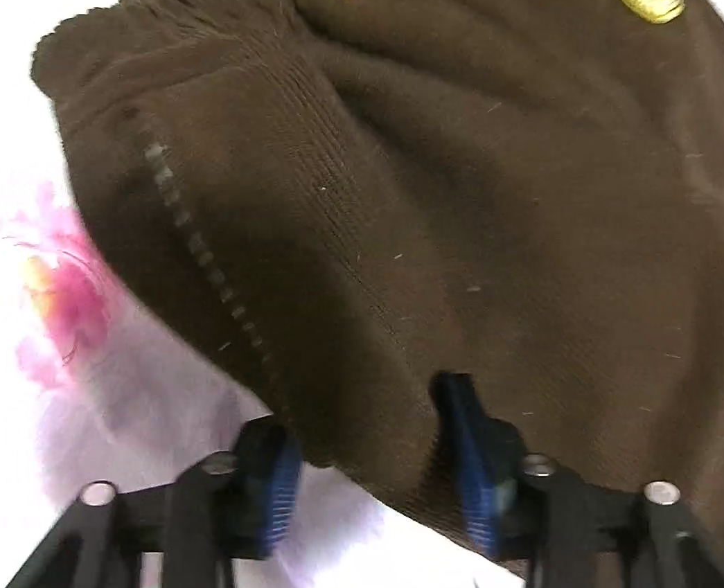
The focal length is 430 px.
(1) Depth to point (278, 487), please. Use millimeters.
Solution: 77 millimeters
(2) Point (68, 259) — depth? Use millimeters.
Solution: 105 millimeters
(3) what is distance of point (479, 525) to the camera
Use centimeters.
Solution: 7.0 centimeters
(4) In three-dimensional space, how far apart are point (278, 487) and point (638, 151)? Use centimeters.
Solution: 16.1 centimeters
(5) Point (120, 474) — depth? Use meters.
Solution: 0.106 meters
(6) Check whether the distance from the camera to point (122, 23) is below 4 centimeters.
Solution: no
